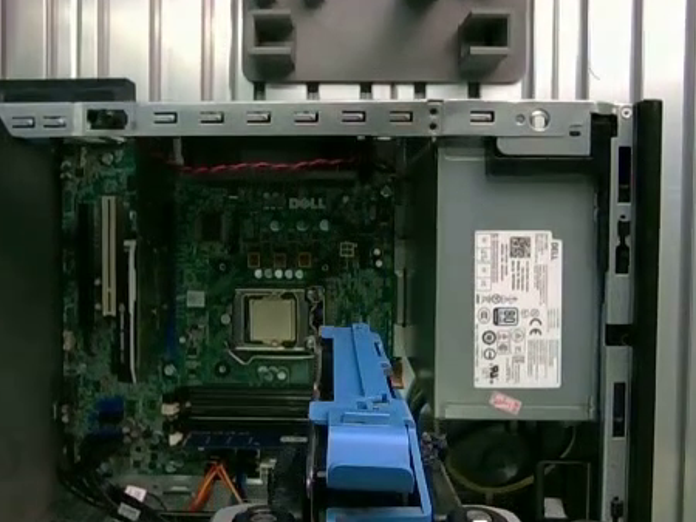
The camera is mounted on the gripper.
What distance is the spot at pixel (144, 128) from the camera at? Close to 0.280 m.
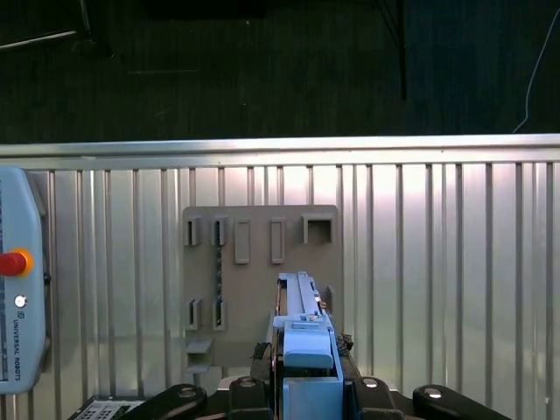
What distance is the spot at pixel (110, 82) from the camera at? Close to 1.292 m.
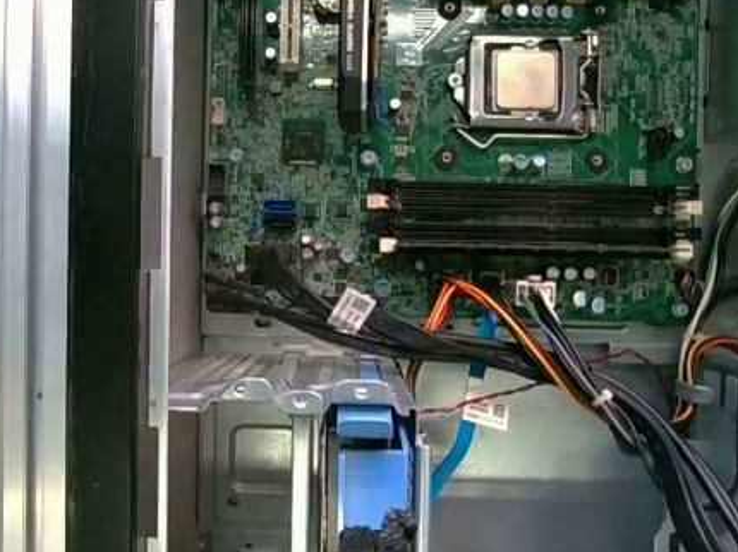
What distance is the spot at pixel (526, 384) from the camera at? Close to 0.303 m.
